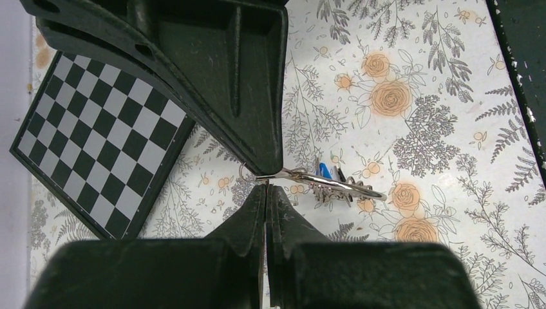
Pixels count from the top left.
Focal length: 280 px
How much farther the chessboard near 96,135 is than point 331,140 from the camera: 96 millimetres.
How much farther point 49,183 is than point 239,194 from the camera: 90 millimetres.
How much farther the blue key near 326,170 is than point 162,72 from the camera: 194 millimetres.
